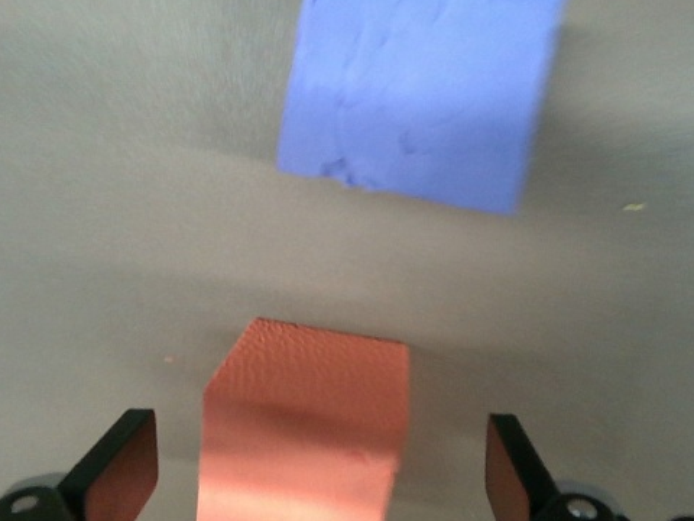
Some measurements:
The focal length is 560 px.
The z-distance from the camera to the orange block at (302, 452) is 159 mm.
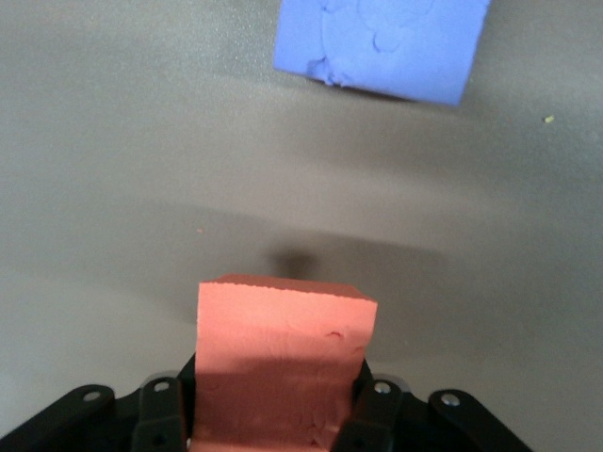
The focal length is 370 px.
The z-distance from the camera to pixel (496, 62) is 159 mm.
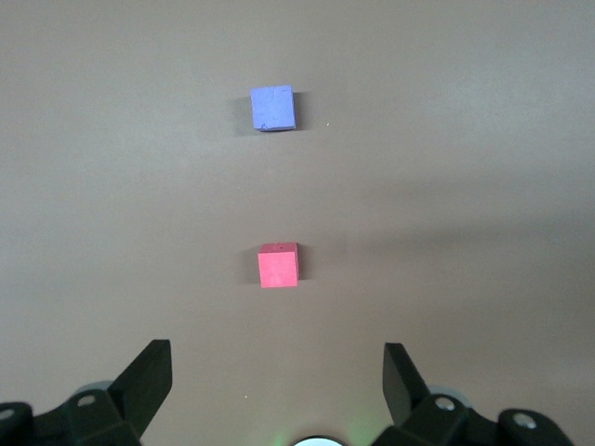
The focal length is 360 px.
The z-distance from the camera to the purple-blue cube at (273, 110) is 536 mm.
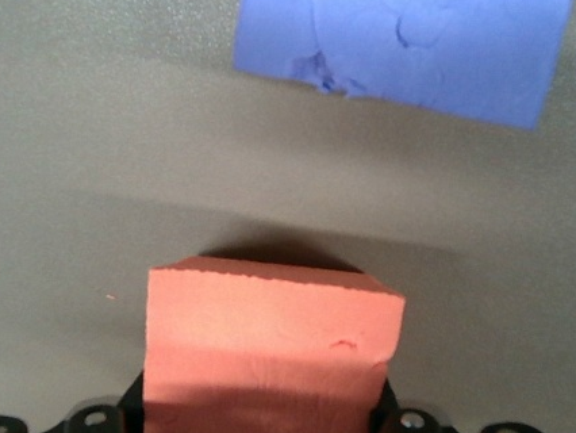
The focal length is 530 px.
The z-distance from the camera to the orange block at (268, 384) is 117 mm.
